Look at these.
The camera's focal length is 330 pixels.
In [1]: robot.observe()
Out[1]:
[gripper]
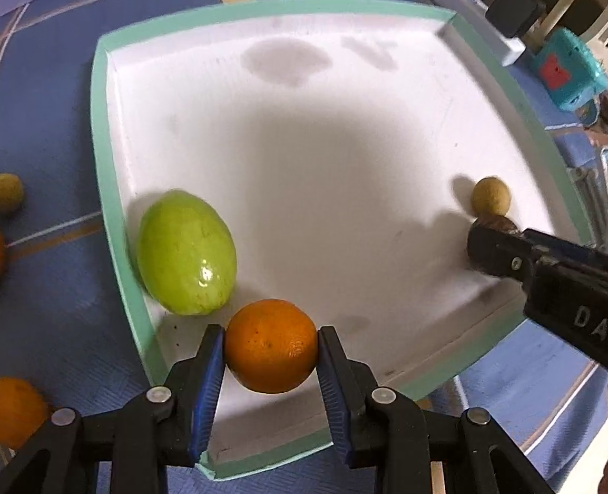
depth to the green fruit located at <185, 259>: 105 mm
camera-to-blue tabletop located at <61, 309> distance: 117 mm
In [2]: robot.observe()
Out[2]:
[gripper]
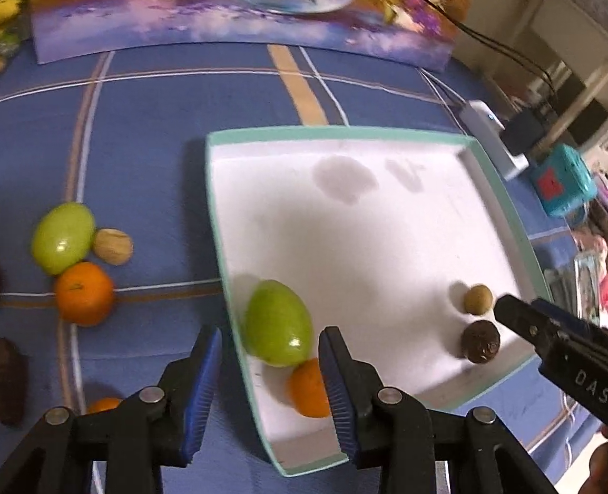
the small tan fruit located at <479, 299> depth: 235 mm
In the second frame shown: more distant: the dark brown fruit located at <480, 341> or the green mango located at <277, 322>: The dark brown fruit
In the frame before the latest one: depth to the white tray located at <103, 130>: 123 mm
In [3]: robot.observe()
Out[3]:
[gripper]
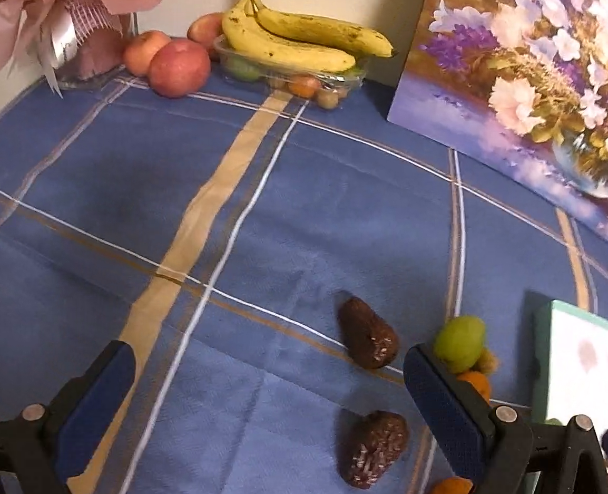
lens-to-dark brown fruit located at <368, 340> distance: 208 mm
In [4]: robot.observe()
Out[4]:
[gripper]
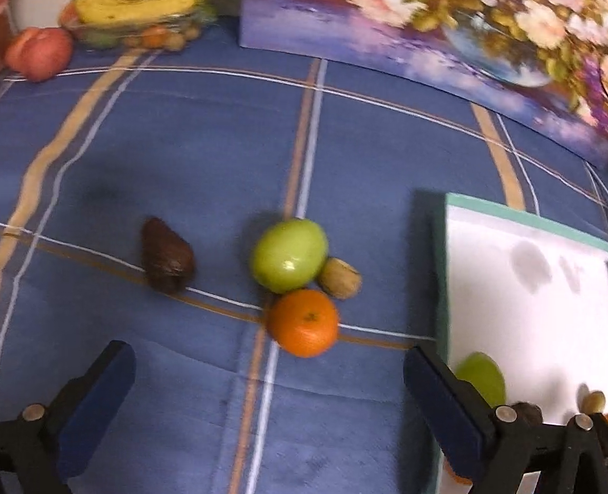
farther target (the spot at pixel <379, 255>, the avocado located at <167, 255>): The spot at pixel <379, 255>
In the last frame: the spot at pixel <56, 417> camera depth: 54 mm
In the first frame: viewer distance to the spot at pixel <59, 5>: 169 mm
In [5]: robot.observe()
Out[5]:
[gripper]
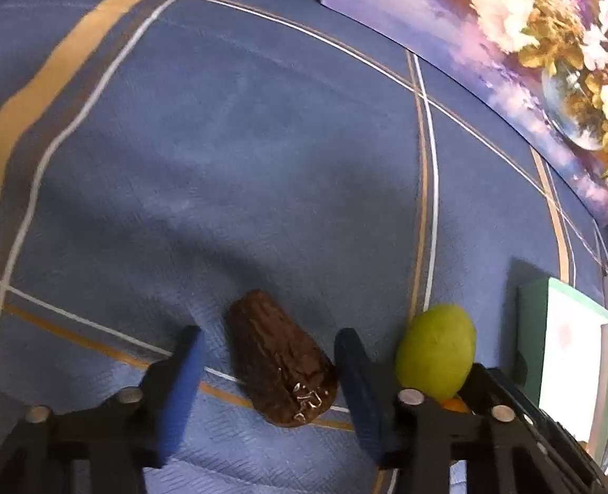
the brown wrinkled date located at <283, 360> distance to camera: 106 mm
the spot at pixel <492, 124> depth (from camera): 271 mm
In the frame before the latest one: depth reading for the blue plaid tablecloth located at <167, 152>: 237 mm
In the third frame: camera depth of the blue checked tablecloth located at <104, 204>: 247 mm
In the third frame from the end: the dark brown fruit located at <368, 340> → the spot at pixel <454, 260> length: 132 mm
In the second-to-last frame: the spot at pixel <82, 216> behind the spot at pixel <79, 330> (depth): 34 mm
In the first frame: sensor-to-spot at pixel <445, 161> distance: 187 mm
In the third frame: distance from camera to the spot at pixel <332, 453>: 184 mm
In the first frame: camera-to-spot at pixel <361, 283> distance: 152 mm
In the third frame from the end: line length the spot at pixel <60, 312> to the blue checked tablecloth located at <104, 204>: 105 mm
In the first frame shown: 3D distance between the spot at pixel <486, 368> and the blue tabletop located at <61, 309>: 226 mm
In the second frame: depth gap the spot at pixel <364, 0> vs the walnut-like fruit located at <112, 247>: 146 mm
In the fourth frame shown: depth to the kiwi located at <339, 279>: 196 mm
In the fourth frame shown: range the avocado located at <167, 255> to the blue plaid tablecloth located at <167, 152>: 106 mm
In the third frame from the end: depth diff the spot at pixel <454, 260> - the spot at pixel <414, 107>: -74 mm
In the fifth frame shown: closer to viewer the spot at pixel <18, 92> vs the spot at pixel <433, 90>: The spot at pixel <18, 92>
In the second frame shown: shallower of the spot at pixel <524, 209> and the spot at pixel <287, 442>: The spot at pixel <287, 442>
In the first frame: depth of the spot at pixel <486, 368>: 157 mm
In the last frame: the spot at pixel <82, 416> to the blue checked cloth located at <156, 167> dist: 103 mm
